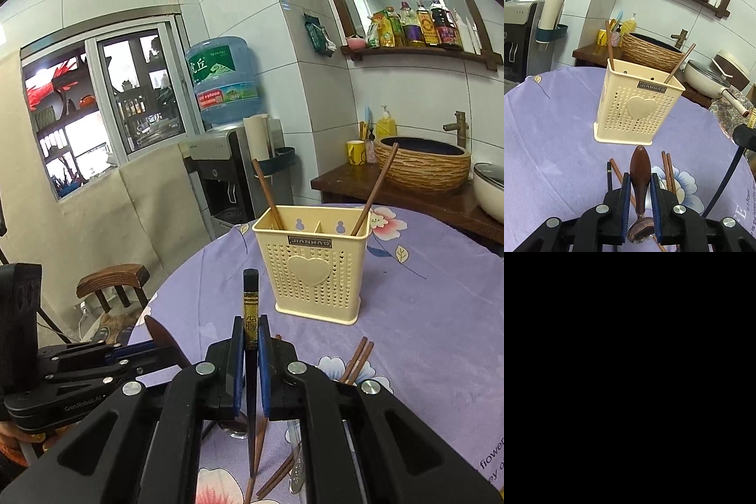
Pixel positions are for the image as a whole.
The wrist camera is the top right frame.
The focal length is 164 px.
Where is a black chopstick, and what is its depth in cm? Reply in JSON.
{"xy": [610, 176], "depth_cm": 27.8}
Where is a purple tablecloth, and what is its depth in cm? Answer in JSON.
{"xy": [533, 149], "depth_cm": 25.7}
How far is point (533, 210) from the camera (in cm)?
18.4
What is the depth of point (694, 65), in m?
0.776
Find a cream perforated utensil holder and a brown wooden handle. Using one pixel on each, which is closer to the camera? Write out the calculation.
Cream perforated utensil holder: pixel (637, 112), depth ≈ 30.2 cm
Brown wooden handle: pixel (640, 171), depth ≈ 11.1 cm
Compare the depths: 11.1 < 30.2
Closer: brown wooden handle
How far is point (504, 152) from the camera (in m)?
0.223
